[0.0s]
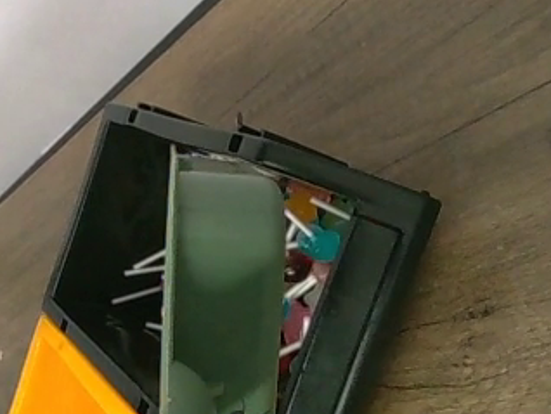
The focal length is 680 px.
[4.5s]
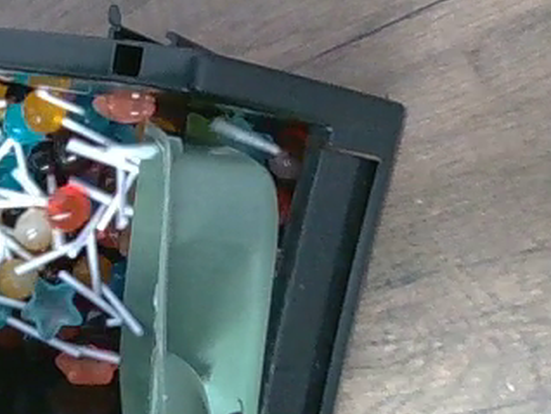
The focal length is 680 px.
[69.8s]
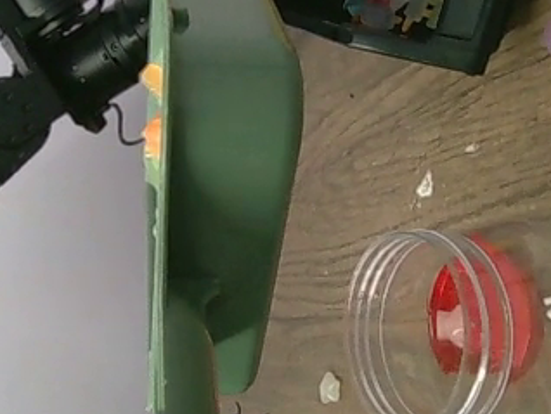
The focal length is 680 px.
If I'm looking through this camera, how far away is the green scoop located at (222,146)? 0.108 metres.
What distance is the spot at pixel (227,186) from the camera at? 0.111 metres.
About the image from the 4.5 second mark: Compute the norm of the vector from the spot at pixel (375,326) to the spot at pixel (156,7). 0.129 metres.
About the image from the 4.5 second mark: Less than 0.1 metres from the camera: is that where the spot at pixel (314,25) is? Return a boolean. False
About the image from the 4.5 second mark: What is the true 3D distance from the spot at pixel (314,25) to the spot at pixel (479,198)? 0.073 metres.
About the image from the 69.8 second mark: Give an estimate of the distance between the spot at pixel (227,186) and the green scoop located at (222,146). 0.007 metres.
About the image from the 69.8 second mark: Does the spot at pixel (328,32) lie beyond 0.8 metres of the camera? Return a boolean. False
